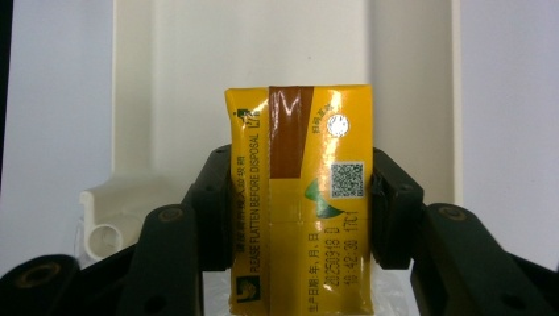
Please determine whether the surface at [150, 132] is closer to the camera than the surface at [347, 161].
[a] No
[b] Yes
a

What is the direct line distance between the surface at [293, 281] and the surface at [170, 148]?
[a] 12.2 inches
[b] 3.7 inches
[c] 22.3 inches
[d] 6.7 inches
d

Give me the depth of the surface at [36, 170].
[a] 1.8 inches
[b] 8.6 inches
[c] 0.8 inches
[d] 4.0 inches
b

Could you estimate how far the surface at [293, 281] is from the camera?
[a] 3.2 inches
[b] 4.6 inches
a

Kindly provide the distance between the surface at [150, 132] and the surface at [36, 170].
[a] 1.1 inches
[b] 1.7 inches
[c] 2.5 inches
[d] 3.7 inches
d

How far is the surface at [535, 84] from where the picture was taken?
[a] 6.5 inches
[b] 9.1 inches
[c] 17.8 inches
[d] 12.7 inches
b

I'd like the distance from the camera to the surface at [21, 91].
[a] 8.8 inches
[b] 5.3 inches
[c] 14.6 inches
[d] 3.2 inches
a

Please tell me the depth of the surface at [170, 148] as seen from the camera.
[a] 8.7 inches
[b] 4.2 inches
a

